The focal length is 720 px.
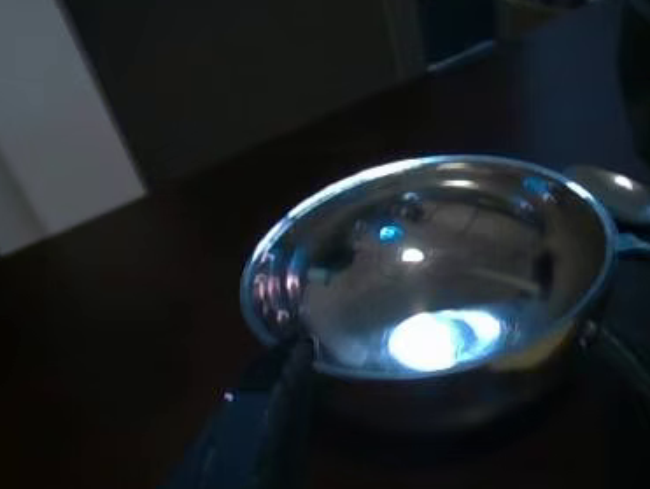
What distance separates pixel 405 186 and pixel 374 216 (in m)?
0.022

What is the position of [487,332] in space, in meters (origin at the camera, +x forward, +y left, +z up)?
(0.323, -0.075, -0.040)

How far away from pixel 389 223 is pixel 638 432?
0.906 feet

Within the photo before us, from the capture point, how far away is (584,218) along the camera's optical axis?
0.315m

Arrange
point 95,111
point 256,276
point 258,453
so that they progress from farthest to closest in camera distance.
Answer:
1. point 95,111
2. point 256,276
3. point 258,453

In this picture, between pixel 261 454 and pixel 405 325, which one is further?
pixel 405 325

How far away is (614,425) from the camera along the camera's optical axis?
9.3cm

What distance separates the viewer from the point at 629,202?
388 mm

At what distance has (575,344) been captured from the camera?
10.69 inches

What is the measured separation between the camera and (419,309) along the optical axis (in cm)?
34.0

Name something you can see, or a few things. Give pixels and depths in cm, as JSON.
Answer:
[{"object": "steel bowl", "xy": [424, 281], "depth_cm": 34.7}]

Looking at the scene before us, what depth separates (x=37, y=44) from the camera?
868 millimetres

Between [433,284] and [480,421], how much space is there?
0.083 metres

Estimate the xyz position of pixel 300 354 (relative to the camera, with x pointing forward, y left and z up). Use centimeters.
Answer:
(10.3, 0.3, -1.6)

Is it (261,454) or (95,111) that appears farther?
(95,111)

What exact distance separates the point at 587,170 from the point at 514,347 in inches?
7.96

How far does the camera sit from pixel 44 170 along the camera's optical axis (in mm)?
912

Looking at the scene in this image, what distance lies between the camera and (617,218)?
0.387 meters
